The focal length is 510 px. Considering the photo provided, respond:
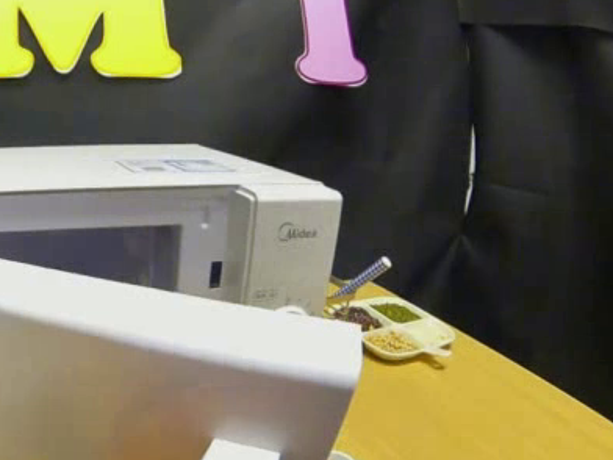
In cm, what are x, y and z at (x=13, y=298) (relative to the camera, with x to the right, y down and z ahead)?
(-8.5, 2.3, 12.7)

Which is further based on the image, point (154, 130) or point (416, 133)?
point (416, 133)

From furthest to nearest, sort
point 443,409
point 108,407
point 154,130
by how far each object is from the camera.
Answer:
point 154,130, point 443,409, point 108,407

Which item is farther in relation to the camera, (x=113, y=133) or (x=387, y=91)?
(x=387, y=91)

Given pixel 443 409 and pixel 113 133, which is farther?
pixel 113 133

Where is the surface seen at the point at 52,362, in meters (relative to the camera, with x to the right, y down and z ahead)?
(-0.073, 0.045, 0.128)

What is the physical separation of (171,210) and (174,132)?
479mm

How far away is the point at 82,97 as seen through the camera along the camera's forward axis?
0.668m

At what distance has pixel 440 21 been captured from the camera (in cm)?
95.9

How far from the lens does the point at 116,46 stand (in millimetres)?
686

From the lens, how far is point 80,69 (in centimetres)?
65.8

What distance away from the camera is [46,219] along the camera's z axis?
0.273m

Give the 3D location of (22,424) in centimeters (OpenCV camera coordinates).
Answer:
(-9.0, 7.6, 13.6)

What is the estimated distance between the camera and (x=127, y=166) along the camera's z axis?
366 mm

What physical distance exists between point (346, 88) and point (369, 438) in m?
0.692

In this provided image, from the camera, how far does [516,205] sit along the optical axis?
1.033m

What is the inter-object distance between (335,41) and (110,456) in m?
0.888

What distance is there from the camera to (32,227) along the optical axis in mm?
269

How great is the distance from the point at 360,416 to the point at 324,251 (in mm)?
220

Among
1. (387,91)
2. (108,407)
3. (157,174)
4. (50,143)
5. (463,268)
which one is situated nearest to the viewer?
(108,407)

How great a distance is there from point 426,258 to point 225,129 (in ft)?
1.746

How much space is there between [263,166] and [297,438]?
0.320 metres

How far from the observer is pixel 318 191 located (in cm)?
34.8
